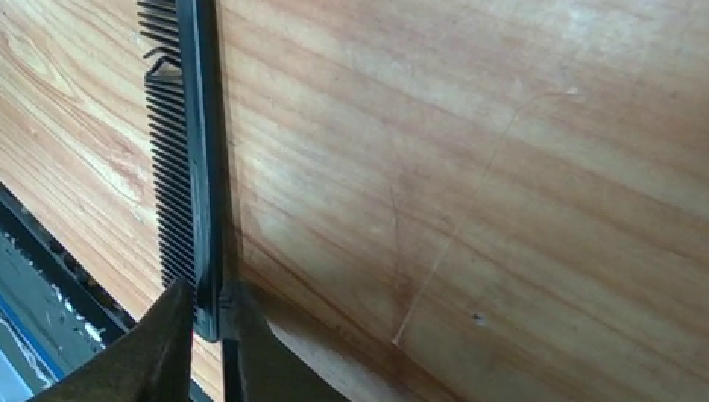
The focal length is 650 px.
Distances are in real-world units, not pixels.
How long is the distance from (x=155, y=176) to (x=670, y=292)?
11.1 cm

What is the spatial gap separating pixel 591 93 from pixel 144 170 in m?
0.11

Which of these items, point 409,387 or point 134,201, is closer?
point 409,387

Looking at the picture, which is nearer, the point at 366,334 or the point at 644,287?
the point at 644,287

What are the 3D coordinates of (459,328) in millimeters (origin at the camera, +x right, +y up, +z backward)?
(16, -20, -106)

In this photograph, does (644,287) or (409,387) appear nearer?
(644,287)

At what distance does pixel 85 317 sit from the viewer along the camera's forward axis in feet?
0.80

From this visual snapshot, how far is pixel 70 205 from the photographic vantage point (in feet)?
0.67

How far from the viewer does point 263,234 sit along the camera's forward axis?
13.3 centimetres

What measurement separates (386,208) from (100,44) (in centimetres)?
8.7

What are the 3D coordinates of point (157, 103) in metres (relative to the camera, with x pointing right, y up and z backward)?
(-0.044, 0.022, -0.140)

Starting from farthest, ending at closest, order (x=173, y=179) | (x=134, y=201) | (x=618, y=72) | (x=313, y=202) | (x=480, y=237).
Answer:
(x=134, y=201)
(x=173, y=179)
(x=313, y=202)
(x=480, y=237)
(x=618, y=72)

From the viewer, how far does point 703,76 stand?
71 mm

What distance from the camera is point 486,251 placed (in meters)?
0.10

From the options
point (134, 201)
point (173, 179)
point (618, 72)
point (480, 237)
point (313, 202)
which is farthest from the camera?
point (134, 201)

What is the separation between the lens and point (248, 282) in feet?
0.47

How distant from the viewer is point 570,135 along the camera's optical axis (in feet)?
0.27

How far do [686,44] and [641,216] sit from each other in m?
0.02

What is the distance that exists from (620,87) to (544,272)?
2.7cm

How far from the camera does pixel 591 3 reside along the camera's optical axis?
75 millimetres

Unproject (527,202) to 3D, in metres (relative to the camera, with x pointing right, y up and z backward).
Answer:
(0.022, 0.000, -0.090)

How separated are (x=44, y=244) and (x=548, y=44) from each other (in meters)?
0.25

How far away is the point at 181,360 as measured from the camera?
11.3cm
